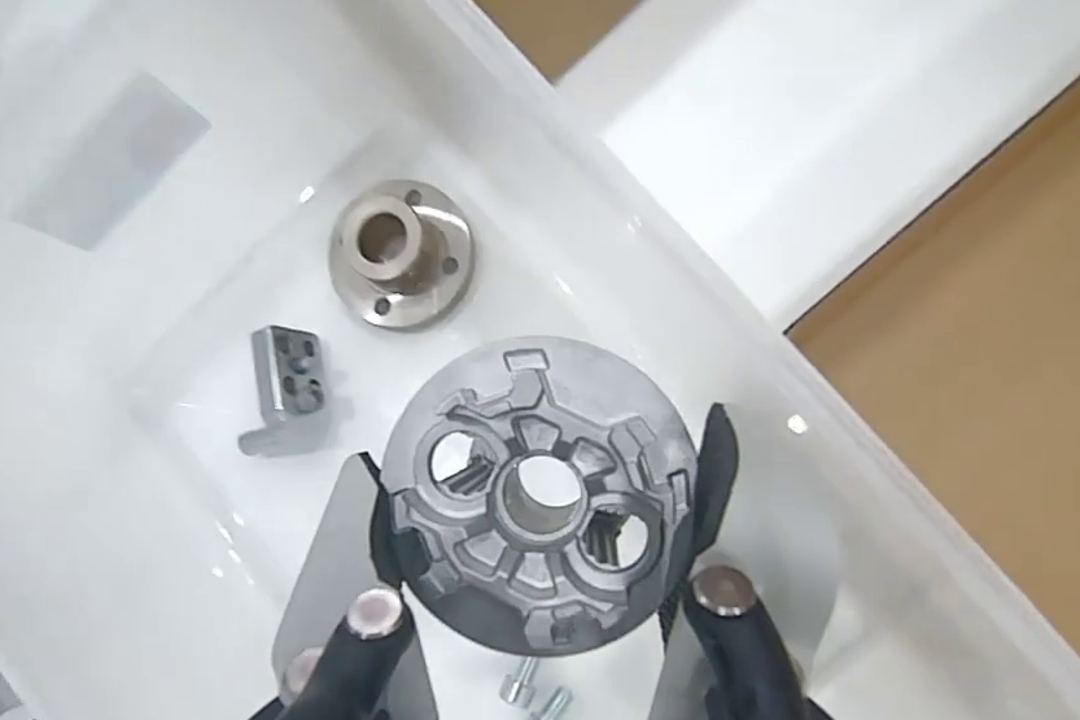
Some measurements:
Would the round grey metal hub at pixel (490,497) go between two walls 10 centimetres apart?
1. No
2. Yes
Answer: 2. Yes
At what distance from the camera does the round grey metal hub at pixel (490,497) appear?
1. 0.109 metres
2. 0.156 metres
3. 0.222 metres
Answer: 1. 0.109 metres
